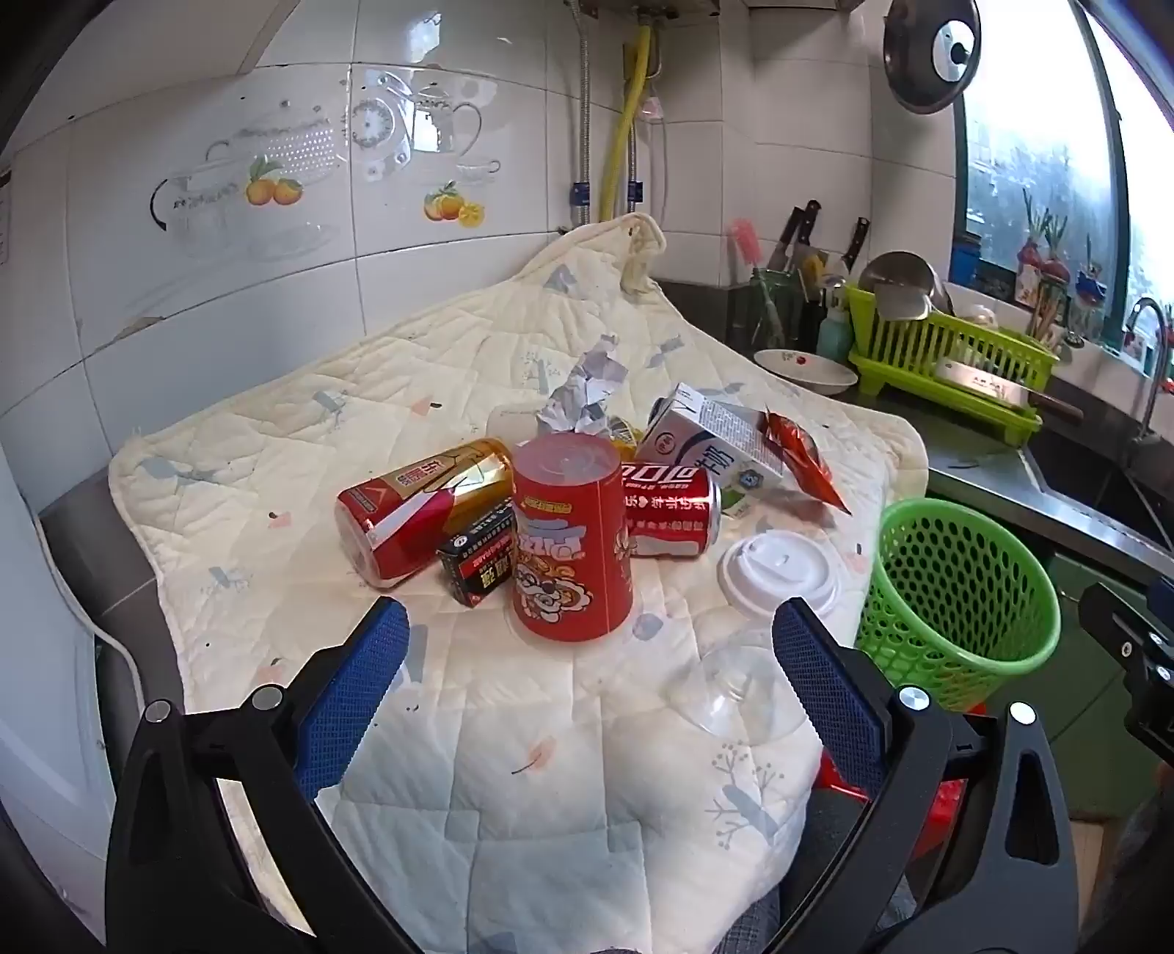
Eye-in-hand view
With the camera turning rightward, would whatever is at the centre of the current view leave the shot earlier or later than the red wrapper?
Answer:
earlier
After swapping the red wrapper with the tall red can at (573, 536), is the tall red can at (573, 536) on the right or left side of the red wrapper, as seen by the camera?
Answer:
right
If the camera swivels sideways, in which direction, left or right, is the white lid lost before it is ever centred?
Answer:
left
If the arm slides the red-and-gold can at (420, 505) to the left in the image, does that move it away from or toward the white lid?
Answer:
away from
